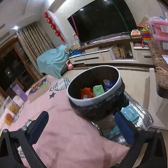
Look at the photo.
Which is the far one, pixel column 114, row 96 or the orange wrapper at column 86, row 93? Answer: The orange wrapper at column 86, row 93 is farther.
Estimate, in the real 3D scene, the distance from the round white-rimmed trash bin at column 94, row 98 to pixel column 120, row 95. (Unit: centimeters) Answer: They're about 7 centimetres apart.
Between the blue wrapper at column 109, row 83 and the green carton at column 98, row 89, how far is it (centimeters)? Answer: About 7 centimetres, straight-line.
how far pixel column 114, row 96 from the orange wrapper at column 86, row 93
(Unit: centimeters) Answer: approx 16 centimetres
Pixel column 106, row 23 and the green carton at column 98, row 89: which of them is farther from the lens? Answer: Pixel column 106, row 23, it's more distant.
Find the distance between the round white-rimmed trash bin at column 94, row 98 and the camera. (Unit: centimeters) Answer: Roughly 20 centimetres from the viewpoint.
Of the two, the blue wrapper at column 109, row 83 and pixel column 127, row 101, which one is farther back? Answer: I think the blue wrapper at column 109, row 83.
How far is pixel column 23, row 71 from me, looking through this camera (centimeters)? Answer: It's 283 centimetres away.
